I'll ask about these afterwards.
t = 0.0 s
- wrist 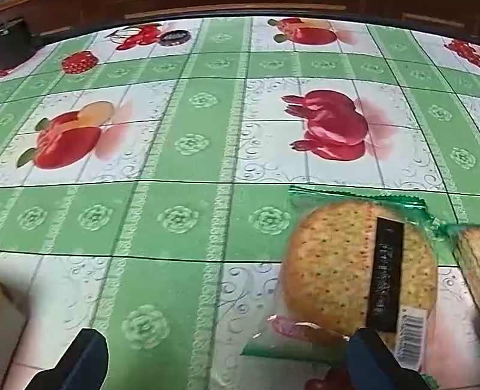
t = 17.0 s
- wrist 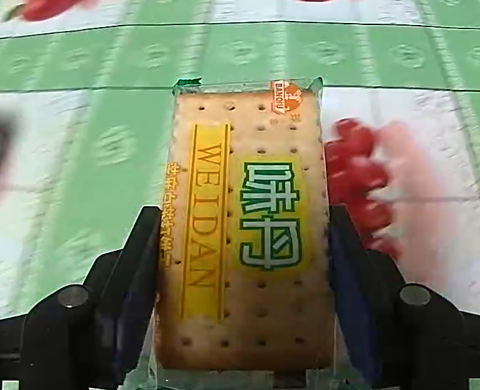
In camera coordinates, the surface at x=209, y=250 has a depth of 109 millimeters.
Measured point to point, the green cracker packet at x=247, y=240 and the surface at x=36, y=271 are 109 millimeters apart.
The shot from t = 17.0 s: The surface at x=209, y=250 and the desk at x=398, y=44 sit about 184 millimeters from each other.
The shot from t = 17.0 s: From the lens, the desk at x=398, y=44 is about 222 millimeters away.
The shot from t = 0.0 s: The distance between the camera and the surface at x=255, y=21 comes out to 415 millimeters.
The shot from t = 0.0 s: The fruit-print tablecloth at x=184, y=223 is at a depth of 205 millimeters.
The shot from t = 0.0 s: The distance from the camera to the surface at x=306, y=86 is 306 millimeters.
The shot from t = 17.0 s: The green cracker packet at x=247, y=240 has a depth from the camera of 110 millimeters.
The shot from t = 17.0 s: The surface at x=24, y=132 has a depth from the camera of 208 millimeters.
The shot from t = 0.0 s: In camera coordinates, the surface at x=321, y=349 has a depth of 150 millimeters.
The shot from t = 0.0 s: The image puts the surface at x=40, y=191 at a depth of 232 millimeters.
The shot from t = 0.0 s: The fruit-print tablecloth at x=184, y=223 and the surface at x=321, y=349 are 101 millimeters apart.
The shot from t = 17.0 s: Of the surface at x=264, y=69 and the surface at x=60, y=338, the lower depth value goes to the surface at x=60, y=338.
